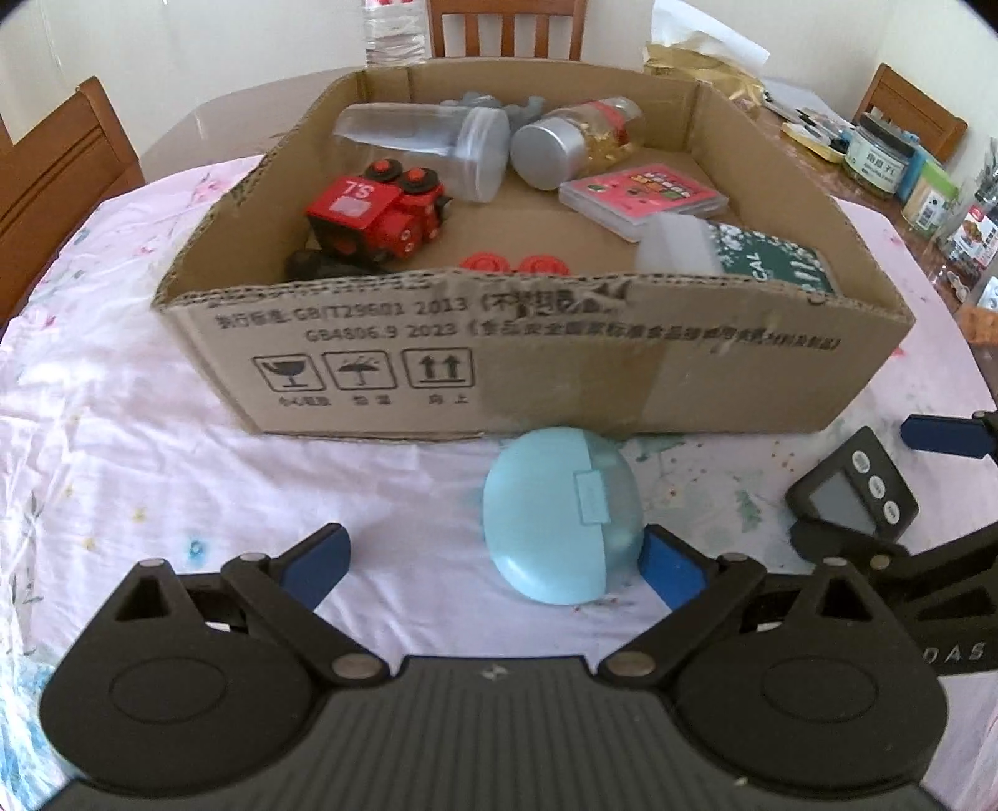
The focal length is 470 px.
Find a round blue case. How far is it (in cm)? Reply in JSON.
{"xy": [561, 514], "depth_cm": 13.4}
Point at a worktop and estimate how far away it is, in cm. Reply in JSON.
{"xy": [125, 437], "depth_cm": 16.7}
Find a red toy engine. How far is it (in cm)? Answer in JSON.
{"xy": [380, 211], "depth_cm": 17.7}
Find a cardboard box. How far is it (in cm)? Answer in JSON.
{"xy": [531, 369], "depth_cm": 13.3}
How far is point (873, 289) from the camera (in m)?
0.126
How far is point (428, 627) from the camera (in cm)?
13.6
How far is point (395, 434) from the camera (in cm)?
16.6
